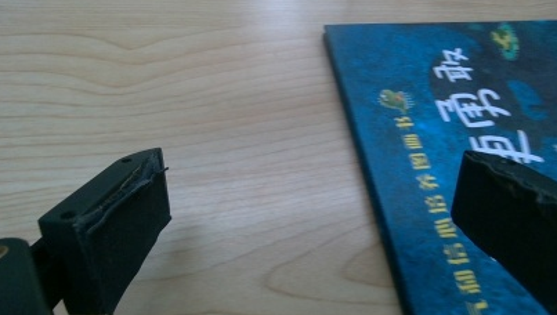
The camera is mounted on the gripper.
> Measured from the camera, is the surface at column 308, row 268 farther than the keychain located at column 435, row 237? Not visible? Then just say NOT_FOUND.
NOT_FOUND
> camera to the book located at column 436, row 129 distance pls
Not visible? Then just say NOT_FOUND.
5.3 in
